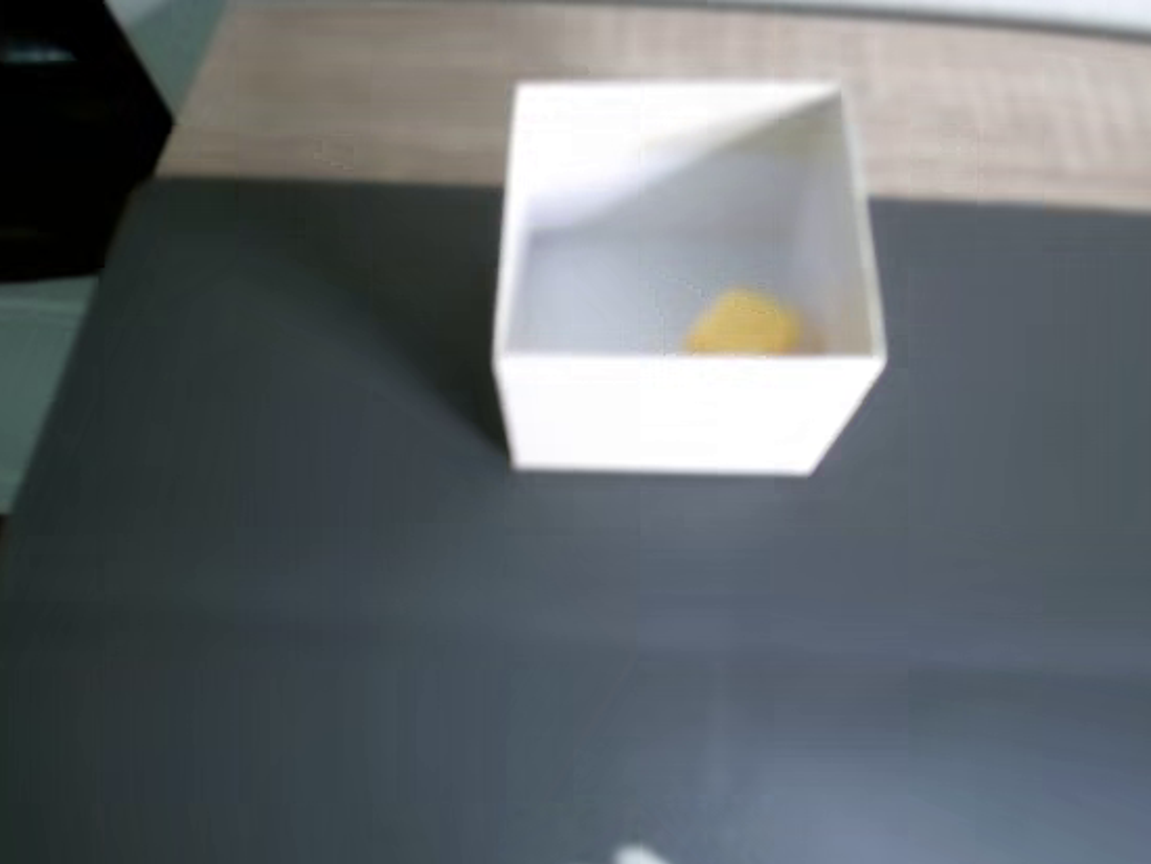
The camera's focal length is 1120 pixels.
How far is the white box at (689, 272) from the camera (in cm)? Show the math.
Physical size: about 19.3 cm
Edges: (689, 82), (689, 471)
Size in the image = 471 - 82 = 389 px
Distance from the camera = focal length * physical size / size in the image = 1120 * 19.3 / 389 = 55.6 cm
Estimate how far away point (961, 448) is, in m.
0.601
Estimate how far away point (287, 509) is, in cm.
55.9
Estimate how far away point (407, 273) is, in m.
0.638
